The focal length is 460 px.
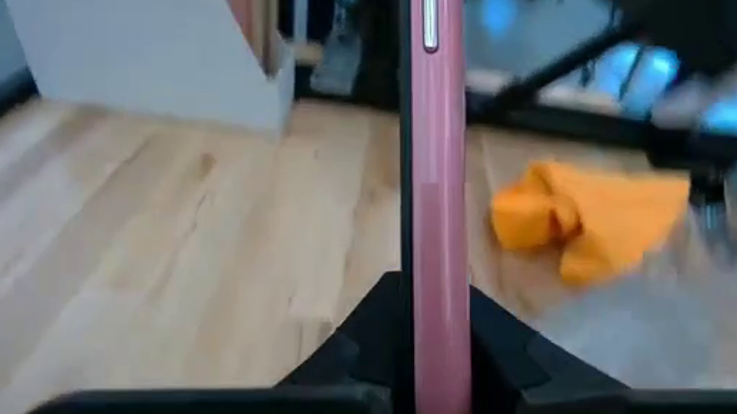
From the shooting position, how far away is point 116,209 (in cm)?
38.3

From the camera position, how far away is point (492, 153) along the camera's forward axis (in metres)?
0.521

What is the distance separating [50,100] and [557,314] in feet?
1.778

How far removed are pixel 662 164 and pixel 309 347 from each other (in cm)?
49.6

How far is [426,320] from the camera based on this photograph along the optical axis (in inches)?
2.66

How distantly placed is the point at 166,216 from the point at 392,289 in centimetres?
33.4

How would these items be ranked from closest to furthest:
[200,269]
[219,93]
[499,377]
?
[499,377] < [200,269] < [219,93]

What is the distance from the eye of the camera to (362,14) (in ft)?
1.684

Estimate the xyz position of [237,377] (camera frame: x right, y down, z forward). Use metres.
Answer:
(-0.079, 0.103, 0.280)

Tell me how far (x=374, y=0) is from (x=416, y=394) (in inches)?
19.47

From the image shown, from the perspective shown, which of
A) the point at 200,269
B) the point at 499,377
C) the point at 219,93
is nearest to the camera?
the point at 499,377

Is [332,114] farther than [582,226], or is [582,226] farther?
[332,114]

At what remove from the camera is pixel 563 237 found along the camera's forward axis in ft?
1.299

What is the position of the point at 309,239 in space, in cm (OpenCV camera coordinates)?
(-4.8, 2.6, 38.1)

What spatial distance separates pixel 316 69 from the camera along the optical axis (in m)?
0.586

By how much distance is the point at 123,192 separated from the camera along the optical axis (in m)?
0.400

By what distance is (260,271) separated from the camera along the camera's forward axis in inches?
13.68

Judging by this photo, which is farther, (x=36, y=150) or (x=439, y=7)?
(x=36, y=150)

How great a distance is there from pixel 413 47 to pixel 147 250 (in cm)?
33.1

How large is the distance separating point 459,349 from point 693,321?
1.264 ft

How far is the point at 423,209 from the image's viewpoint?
71 millimetres

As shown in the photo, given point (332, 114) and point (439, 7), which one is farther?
point (332, 114)

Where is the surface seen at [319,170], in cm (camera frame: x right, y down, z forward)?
(-4.8, -3.6, 45.7)
